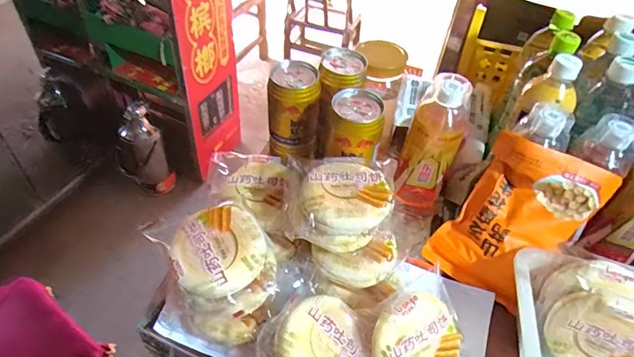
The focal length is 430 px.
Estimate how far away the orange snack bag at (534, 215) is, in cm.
50.6
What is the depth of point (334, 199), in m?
0.436
